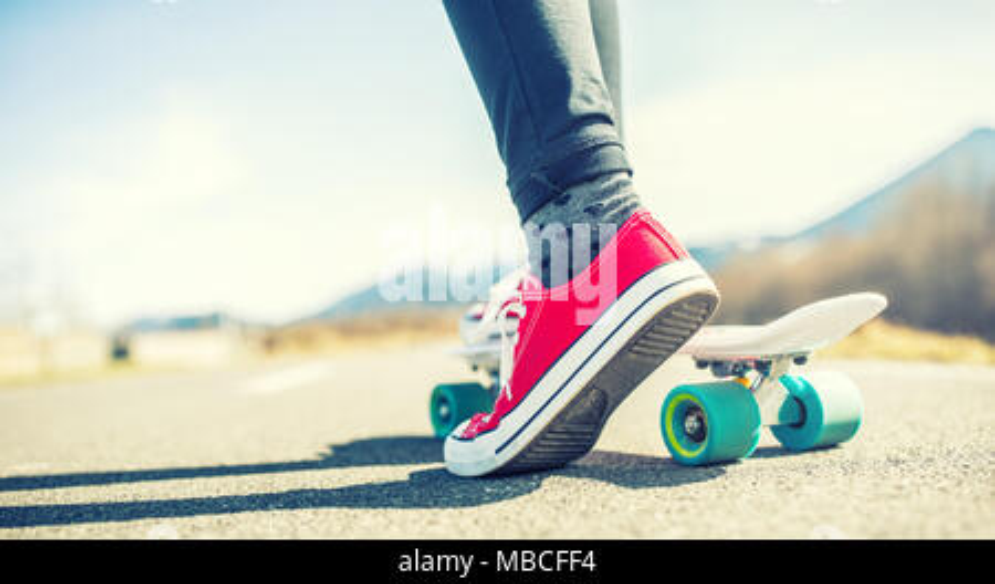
[request] Give the depth of the blue skateboard wheel @ x=710, y=423 relative to the camera. No need to be exact. Reply in plain English.
[reply] Measured from the camera, the blue skateboard wheel @ x=710, y=423 is 659 millimetres away.
[request] How far into the scene is the shoe lace @ x=507, y=321, counting from the camera? No need to be exact. Reply in plain English.
[reply] The shoe lace @ x=507, y=321 appears at a camera distance of 726 millimetres.
[request] Could you work out the distance between the pink sneaker @ x=582, y=350 and the shoe lace @ x=507, y=321? No need to be exact. Reply in plain English.
[reply] Between the pink sneaker @ x=582, y=350 and the shoe lace @ x=507, y=321, the distance is 106 millimetres.
[request] distance camera the pink sneaker @ x=582, y=350
No need to be exact. Reply in plain English.
[reply] The camera's distance to the pink sneaker @ x=582, y=350 comes out to 634 millimetres.
